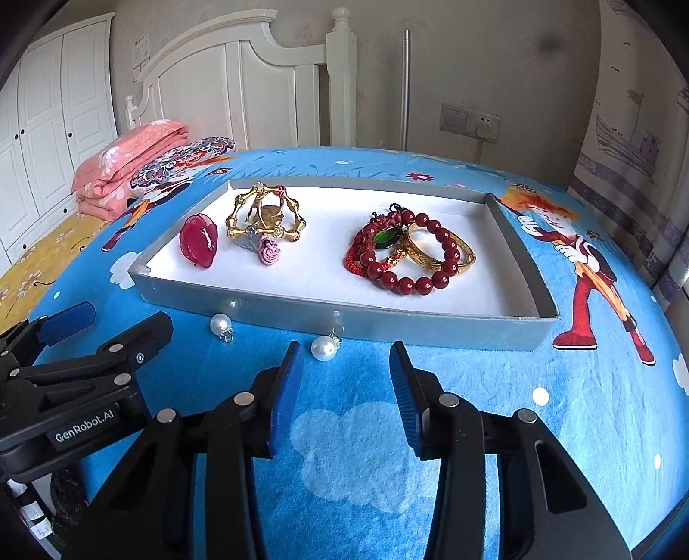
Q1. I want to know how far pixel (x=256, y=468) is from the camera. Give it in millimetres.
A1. ~97 millimetres

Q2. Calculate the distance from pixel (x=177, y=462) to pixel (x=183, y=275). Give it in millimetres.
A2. ~182 millimetres

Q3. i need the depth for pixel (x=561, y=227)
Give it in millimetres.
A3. ~269 millimetres

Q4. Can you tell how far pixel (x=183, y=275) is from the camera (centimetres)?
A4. ~19.4 centimetres

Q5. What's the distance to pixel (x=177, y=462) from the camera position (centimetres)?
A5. ~4.7 centimetres

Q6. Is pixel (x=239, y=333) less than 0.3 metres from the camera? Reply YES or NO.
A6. YES

